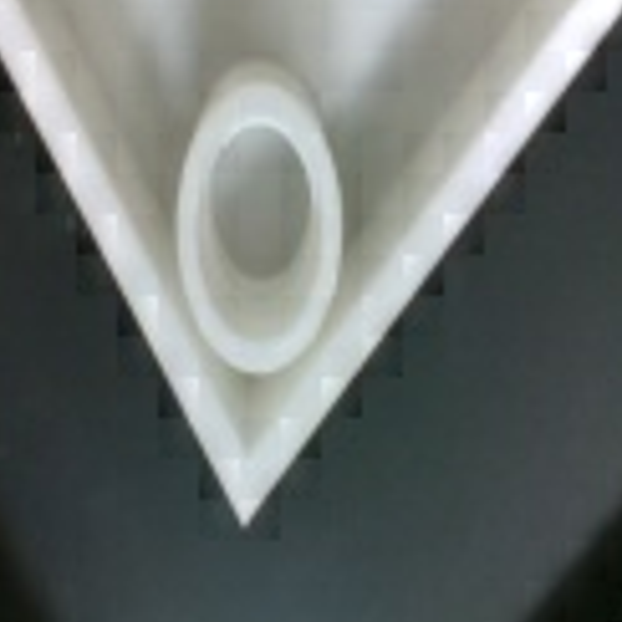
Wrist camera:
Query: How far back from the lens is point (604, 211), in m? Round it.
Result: Roughly 0.19 metres
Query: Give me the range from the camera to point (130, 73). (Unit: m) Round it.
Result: Roughly 0.17 metres
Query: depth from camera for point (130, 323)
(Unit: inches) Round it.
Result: Roughly 7 inches
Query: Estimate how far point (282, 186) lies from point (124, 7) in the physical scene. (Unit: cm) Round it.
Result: Roughly 4 centimetres
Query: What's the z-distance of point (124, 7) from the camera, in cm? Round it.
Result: Roughly 17 centimetres
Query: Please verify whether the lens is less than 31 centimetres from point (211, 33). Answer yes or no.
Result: Yes
